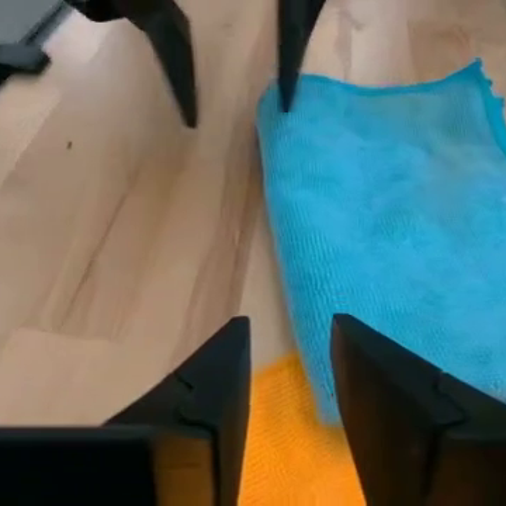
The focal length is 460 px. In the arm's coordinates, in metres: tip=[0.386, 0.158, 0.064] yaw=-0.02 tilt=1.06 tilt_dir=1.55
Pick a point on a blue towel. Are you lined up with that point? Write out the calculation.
Blue towel: at (429, 243)
Where the gripper would land if it went straight down: (275, 434)
Error right in the picture ~ 0.078 m
Error up in the picture ~ 0.092 m
Picture right, in the arm's axes = (cos(yaw), sin(yaw)) = (cos(-0.02), sin(-0.02)) = (1.000, -0.020)
Picture up, in the arm's axes = (-sin(yaw), cos(yaw)) = (0.020, 1.000)
Move = error right * picture right + error up * picture up = 0.078 * (1.000, -0.020) + 0.092 * (0.020, 1.000) = (0.080, 0.090) m
Goal = tip + move = (0.386, 0.158) + (0.080, 0.090) = (0.466, 0.248) m
Length of the move = sqrt(0.080**2 + 0.090**2) = 0.120 m
Lined up (within 0.02 m)? 0.120 >= 0.02, so no
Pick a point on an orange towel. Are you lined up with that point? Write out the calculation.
Orange towel: at (297, 461)
Where the gripper would land if it went straight down: (275, 434)
Error right in the picture ~ 0.007 m
Error up in the picture ~ -0.009 m
Picture right, in the arm's axes = (cos(yaw), sin(yaw)) = (cos(-0.02), sin(-0.02)) = (1.000, -0.020)
Picture up, in the arm's axes = (-sin(yaw), cos(yaw)) = (0.020, 1.000)
Move = error right * picture right + error up * picture up = 0.007 * (1.000, -0.020) + (-0.009) * (0.020, 1.000) = (0.007, -0.009) m
Goal = tip + move = (0.386, 0.158) + (0.007, -0.009) = (0.393, 0.149) m
Length of the move = sqrt(0.007**2 + (-0.009)**2) = 0.011 m
Lined up (within 0.02 m)? 0.011 < 0.02, so yes
